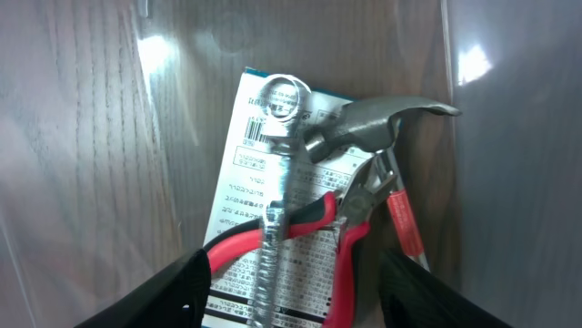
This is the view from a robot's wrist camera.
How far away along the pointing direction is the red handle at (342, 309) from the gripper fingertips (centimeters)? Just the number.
2.6
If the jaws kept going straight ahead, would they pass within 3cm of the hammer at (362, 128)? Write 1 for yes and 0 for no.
0
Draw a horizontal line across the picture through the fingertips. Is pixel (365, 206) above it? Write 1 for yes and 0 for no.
1
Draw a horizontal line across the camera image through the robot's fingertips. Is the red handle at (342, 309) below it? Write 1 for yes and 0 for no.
1
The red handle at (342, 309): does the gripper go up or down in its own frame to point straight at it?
down
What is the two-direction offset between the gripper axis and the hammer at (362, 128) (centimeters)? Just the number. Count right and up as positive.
(3.2, 3.2)
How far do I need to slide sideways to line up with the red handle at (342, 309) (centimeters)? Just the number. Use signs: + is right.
2.6
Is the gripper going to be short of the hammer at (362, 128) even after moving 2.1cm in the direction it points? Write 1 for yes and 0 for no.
1
